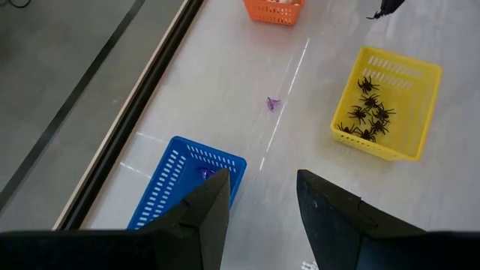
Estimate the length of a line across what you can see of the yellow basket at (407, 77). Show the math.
Actual size ≈ 15.1 cm
Edges: (372, 153), (399, 55)
Size in pixels = √((399 − 372)² + (153 − 55)²) = 102 px
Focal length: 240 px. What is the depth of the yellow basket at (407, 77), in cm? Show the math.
Distance from the camera = focal length × actual size ÷ size in pixels = 240 × 15.1 ÷ 102 = 35.5 cm
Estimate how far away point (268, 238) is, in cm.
33.4
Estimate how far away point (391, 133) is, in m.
0.360
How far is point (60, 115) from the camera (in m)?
1.484
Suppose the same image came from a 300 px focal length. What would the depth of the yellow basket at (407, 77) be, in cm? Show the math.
Distance from the camera = focal length × actual size ÷ size in pixels = 300 × 15.1 ÷ 102 = 44.4 cm
